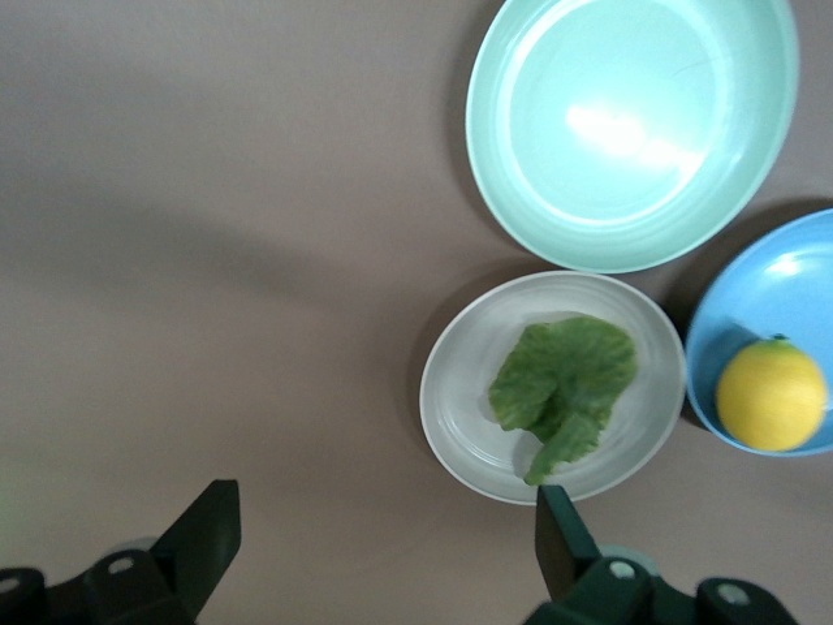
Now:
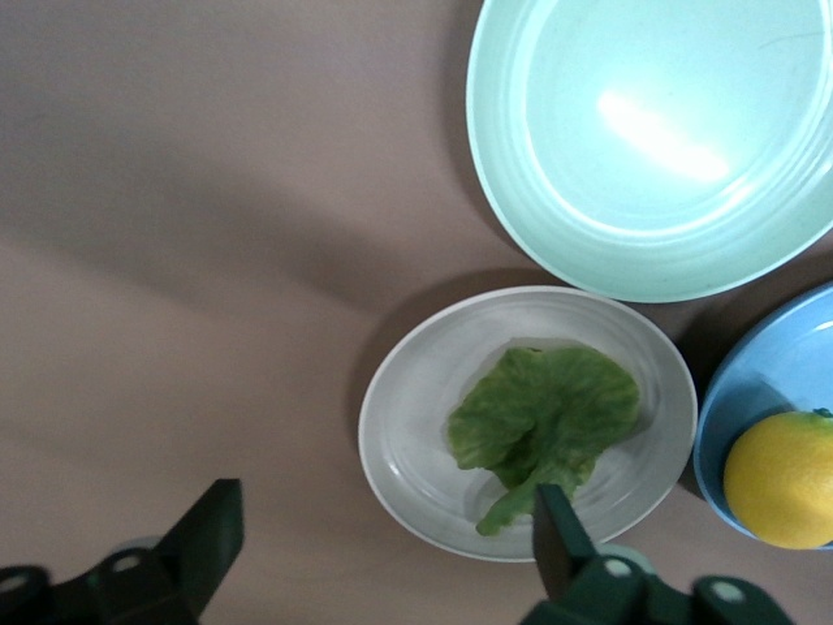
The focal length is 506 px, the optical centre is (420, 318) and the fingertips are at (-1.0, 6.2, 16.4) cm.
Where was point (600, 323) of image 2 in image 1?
[594, 295]
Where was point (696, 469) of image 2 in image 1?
[693, 402]
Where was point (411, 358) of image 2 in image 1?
[452, 345]
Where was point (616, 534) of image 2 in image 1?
[638, 467]
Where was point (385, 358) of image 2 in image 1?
[432, 349]
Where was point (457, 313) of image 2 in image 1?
[483, 303]
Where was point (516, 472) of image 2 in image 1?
[548, 427]
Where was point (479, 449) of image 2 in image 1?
[516, 412]
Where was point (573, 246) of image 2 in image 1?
[561, 238]
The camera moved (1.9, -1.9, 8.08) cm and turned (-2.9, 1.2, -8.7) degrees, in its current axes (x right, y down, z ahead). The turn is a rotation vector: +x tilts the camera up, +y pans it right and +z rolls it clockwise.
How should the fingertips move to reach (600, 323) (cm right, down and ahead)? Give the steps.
Same point in image 1: (594, 295)
Lens distortion: small
With the camera's turn undone = (594, 295) rotated by (2.9, -1.2, 8.7) degrees = (586, 295)
Shift in y = 295 − 323 = -28 px
Pixels from centre = 295 − 318 = -23 px
Depth = (focal length × move down − pixels from centre × move ahead) ÷ shift = (506 × (-1.9) − (-23) × 8.08) ÷ (-28) = (-961.4 − (-185.84)) ÷ (-28) = -775.56 ÷ (-28) = 27.7 cm
Right of the camera = (x − centre x) × depth ÷ focal length = (600 − 420) × 27.7 ÷ 506 = 9.9 cm
Down from the camera = (y − centre y) × depth ÷ focal length = (323 − 318) × 27.7 ÷ 506 = 0.3 cm
Offset = (right, down, depth) − fingertips = (9.9, 0.3, 27.7) − (-1.0, 6.2, 16.4) = (10.9, -5.9, 11.3) cm
Would closing now pinch that exact spot? no
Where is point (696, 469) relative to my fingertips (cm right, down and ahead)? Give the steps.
Same point in image 1: (693, 402)
Lens distortion: small
With the camera's turn undone = (693, 402) rotated by (2.9, -1.2, 8.7) degrees = (664, 414)
Shift in y = 414 − 469 = -55 px
Pixels from centre = 414 − 318 = 96 px
Depth = (focal length × move down − pixels from centre × move ahead) ÷ shift = (506 × (-1.9) − 96 × 8.08) ÷ (-55) = (-961.4 − 775.68) ÷ (-55) = -1737.08 ÷ (-55) = 31.6 cm
Right of the camera ≈ 17.4 cm
Down from the camera ≈ 9.5 cm
Offset = (right, down, depth) − fingertips = (17.4, 9.5, 31.6) − (-1.0, 6.2, 16.4) = (18.4, 3.3, 15.2) cm
Would closing now pinch that exact spot? no
